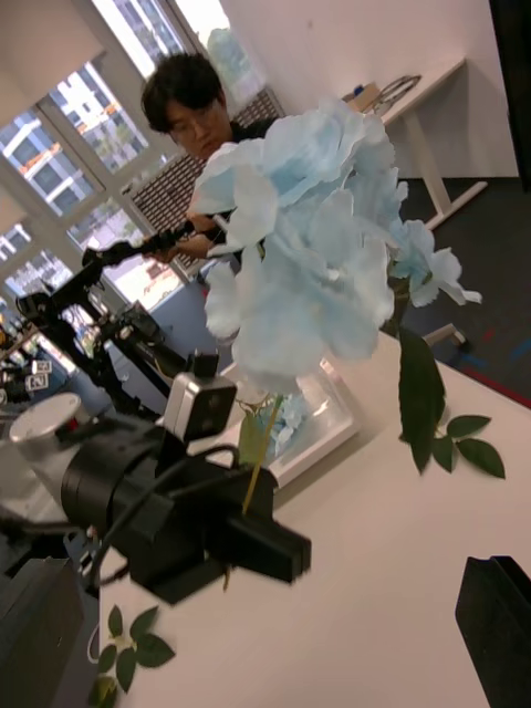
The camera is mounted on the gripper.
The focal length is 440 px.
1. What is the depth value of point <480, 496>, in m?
Looks like 0.526m.
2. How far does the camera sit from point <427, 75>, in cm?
I'd say 236.1cm.
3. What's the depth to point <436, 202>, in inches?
102.2in or so.
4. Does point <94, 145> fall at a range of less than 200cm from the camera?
No.
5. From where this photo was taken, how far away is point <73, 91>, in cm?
376.7cm.
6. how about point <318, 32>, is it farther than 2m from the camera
Yes.
